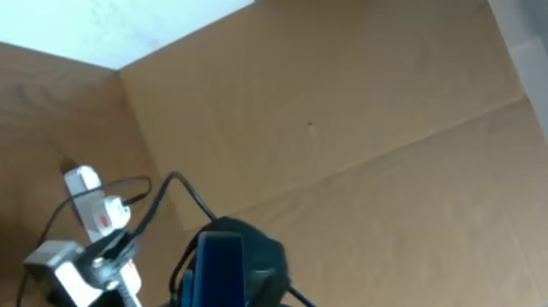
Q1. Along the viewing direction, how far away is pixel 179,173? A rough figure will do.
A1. about 1.11m

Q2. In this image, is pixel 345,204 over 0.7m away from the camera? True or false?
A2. true

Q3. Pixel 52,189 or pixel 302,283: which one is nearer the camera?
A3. pixel 52,189

